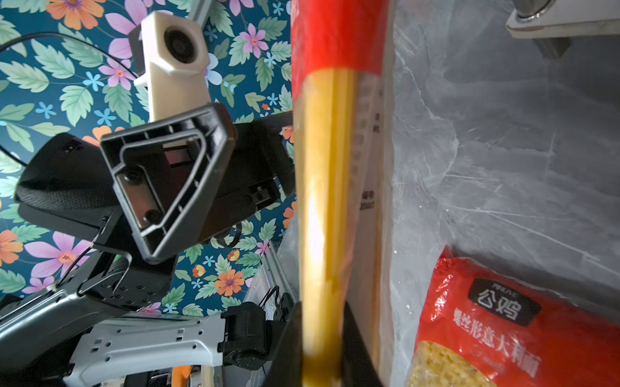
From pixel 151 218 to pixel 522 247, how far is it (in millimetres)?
317

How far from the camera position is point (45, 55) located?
1.478ft

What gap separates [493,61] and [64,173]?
48.7 centimetres

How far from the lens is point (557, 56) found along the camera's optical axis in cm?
24.0

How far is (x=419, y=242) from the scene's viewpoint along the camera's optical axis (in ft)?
1.049

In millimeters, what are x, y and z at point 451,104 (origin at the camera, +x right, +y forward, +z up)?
(218, 341, 128)

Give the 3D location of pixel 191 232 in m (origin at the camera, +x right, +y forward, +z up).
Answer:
(-0.061, 0.119, -0.019)

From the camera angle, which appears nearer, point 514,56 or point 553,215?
point 553,215

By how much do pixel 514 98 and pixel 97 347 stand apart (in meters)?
0.635

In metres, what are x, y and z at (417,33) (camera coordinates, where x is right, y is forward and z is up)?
(0.224, 0.458, 0.313)

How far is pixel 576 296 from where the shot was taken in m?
0.187

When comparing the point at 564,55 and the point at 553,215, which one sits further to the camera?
the point at 564,55

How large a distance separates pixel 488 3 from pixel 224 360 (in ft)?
2.213

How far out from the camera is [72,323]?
24.3 centimetres

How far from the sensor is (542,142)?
0.235m

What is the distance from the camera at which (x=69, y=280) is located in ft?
0.791

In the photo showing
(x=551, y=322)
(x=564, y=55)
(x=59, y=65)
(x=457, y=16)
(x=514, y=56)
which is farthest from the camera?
(x=59, y=65)

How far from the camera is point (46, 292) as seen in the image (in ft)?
0.813

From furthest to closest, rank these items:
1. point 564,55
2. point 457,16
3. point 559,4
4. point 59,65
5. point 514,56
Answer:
point 59,65 → point 457,16 → point 514,56 → point 564,55 → point 559,4

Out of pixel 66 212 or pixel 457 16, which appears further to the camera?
pixel 457 16

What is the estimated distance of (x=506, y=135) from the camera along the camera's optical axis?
0.266 meters

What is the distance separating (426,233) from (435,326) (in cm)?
11.6

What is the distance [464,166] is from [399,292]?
185 mm
